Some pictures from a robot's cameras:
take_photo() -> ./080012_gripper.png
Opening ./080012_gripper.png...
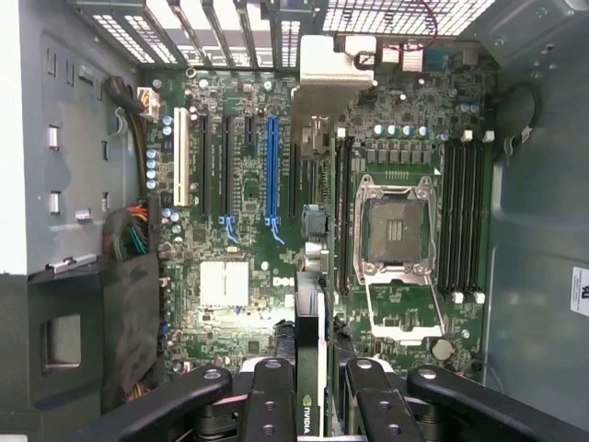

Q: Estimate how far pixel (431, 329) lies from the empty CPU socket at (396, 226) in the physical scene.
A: Estimated: 0.096 metres.
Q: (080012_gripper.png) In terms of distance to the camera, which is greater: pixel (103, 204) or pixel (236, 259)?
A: Pixel (236, 259).
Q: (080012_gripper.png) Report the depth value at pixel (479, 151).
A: That's 0.331 metres.
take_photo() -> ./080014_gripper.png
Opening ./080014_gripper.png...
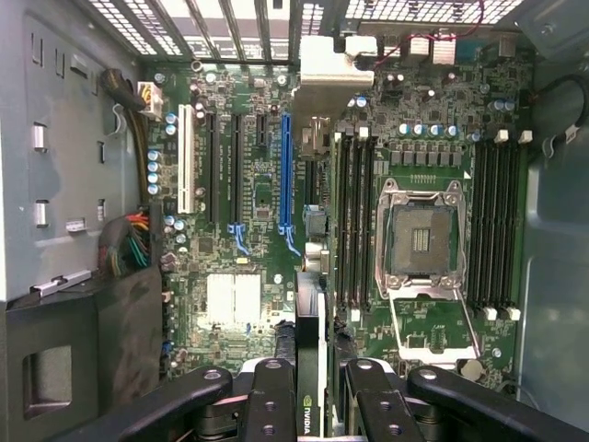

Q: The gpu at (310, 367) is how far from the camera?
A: It's 0.129 metres away.
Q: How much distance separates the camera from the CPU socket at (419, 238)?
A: Around 0.307 metres.
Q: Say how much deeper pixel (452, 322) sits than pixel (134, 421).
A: 0.238 metres, approximately.
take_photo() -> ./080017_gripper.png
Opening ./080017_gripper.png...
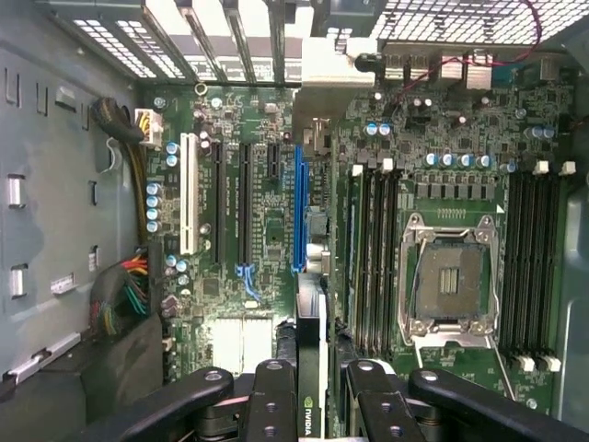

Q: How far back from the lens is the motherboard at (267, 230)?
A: Its depth is about 0.273 metres.
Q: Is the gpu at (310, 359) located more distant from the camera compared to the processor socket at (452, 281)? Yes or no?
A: no
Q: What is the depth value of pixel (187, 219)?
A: 0.261 metres, roughly.
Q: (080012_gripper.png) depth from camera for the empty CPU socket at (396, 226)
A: Estimated at 0.338 metres.
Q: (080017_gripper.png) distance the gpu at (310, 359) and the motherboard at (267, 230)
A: I'd say 0.153 metres.
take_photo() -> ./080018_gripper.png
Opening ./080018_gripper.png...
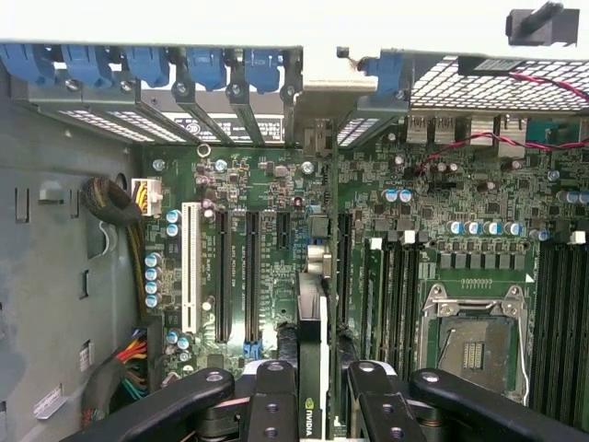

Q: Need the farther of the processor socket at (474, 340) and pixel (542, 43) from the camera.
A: The processor socket at (474, 340) is more distant.
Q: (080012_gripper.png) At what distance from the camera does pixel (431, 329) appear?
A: Depth: 0.300 metres.
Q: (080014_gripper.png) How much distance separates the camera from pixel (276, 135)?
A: Roughly 0.300 metres from the viewpoint.
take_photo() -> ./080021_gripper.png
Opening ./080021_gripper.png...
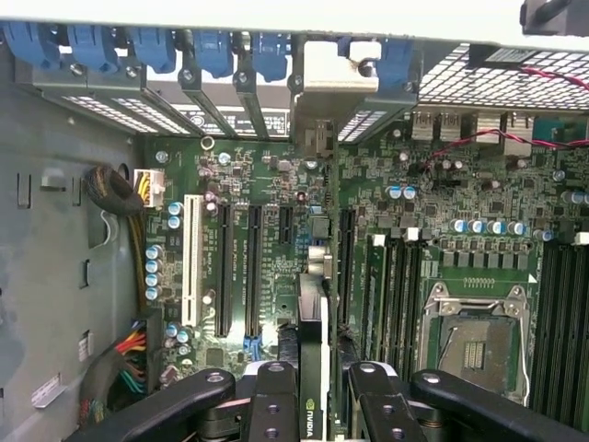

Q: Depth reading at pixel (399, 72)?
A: Roughly 0.123 metres.
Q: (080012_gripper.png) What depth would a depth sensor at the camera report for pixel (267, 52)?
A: Around 0.286 metres.
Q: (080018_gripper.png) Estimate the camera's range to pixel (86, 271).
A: Pixel (86, 271) sits about 0.191 metres away.
